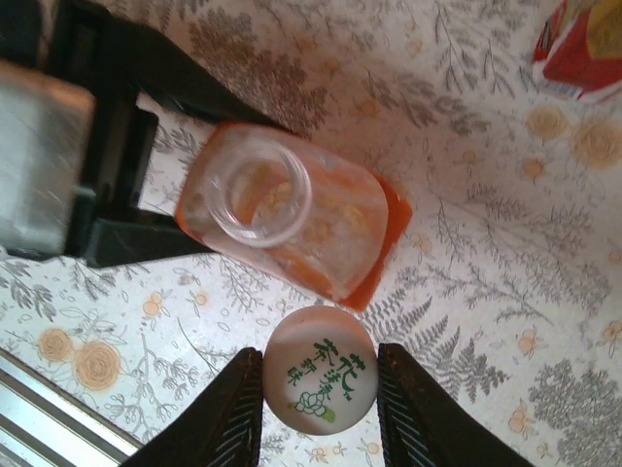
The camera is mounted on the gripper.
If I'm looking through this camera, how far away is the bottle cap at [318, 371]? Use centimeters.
9.0 centimetres

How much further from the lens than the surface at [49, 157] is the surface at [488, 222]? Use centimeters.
20.4 centimetres

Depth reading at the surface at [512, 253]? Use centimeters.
28.8 centimetres

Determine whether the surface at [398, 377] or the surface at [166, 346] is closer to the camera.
the surface at [398, 377]

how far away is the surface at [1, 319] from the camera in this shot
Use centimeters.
31.5 centimetres

